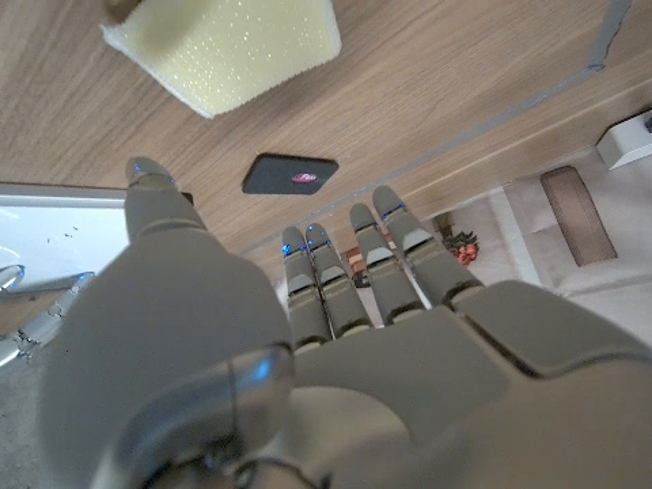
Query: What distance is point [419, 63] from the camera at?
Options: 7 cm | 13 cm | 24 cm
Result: 24 cm
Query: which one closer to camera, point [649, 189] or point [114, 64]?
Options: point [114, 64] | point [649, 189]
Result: point [114, 64]
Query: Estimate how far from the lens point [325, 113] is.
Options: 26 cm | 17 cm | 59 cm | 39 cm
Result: 26 cm
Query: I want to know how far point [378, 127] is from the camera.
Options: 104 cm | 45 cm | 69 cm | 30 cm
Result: 30 cm
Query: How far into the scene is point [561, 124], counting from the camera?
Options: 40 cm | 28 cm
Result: 40 cm
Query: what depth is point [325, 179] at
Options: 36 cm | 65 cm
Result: 36 cm
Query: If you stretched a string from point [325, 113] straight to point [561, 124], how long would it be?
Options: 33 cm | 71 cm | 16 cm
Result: 33 cm
